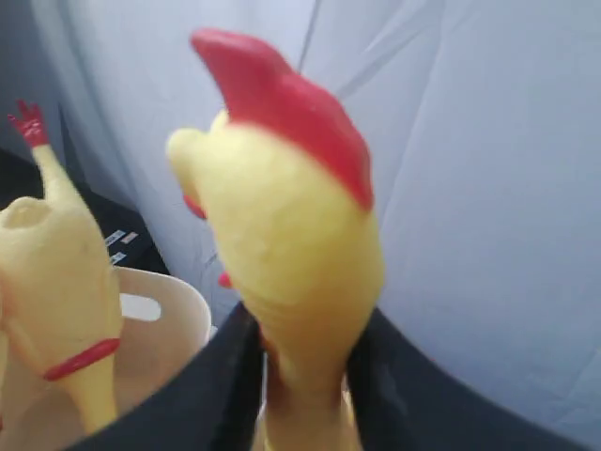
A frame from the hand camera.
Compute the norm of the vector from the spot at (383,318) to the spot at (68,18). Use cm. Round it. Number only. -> 79
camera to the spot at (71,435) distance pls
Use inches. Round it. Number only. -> 16
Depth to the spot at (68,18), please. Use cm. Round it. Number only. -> 72
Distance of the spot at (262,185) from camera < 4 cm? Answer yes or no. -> No.
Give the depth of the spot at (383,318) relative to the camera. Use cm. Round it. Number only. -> 10
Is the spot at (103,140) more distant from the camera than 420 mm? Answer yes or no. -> Yes.
